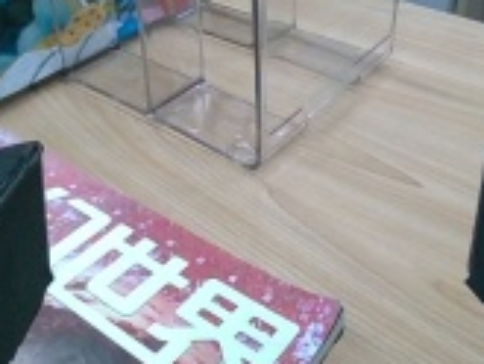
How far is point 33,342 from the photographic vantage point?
0.658 ft

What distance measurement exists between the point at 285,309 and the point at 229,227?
96 millimetres

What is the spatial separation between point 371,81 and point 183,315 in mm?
240

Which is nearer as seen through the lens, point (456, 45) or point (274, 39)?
point (274, 39)

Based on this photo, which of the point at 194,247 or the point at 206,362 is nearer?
the point at 206,362

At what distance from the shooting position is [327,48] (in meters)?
0.335

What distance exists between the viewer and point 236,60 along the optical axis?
0.421 metres

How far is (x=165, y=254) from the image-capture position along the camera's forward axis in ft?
0.758

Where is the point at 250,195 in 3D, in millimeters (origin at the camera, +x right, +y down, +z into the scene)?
(4, 6, 320)

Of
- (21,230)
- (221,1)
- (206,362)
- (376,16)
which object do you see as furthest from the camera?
(221,1)

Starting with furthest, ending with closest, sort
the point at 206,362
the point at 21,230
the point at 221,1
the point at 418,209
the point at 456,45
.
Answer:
the point at 221,1 → the point at 456,45 → the point at 418,209 → the point at 206,362 → the point at 21,230

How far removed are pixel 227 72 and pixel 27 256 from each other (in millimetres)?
331

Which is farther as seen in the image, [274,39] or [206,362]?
[274,39]

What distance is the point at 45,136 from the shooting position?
363 millimetres

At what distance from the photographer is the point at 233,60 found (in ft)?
1.383

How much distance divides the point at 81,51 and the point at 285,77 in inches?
6.38

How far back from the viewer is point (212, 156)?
0.344m

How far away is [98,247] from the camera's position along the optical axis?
23.2 cm

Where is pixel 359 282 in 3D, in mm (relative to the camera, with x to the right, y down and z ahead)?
(49, 42, 276)

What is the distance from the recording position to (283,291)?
21.7 cm

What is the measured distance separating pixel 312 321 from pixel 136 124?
0.658ft

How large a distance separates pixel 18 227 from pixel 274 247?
21.1 centimetres

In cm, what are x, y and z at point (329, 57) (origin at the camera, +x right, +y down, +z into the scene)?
(4.7, -6.8, 34.5)
